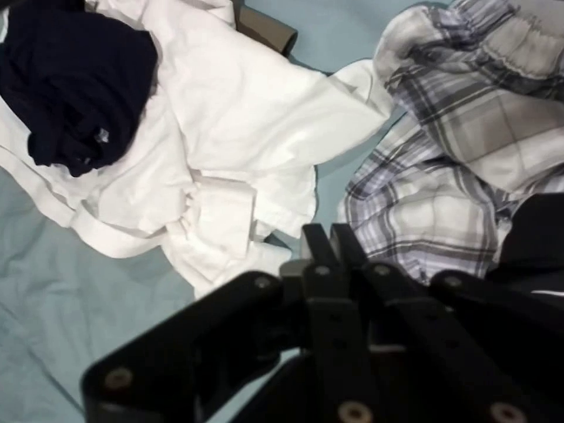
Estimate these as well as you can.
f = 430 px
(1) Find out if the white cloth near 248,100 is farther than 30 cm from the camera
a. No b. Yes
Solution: b
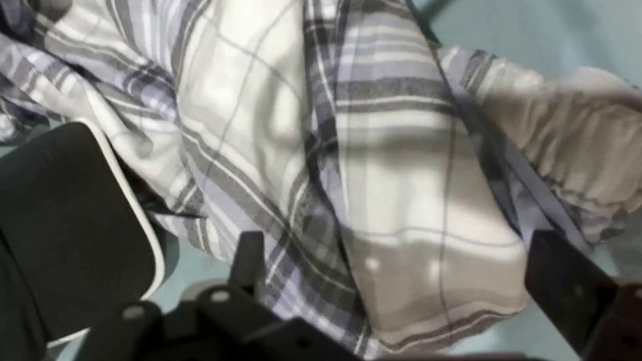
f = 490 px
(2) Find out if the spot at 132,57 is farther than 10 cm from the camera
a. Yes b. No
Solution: a
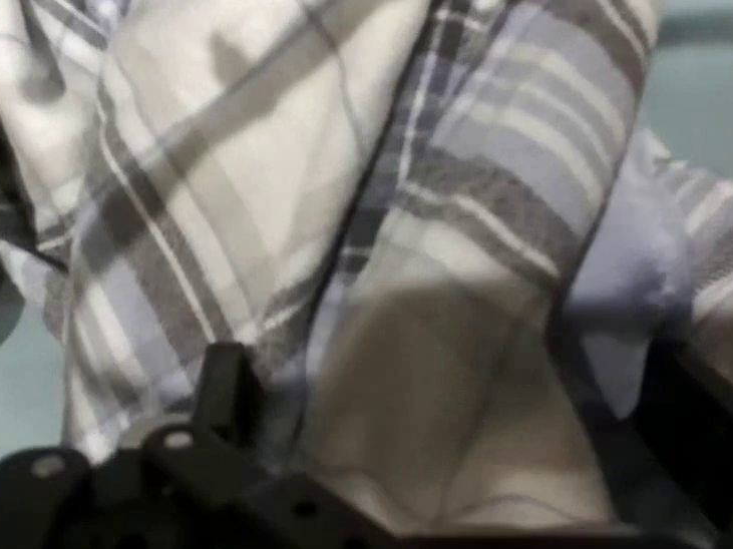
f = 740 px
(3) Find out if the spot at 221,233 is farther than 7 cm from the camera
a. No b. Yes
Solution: b
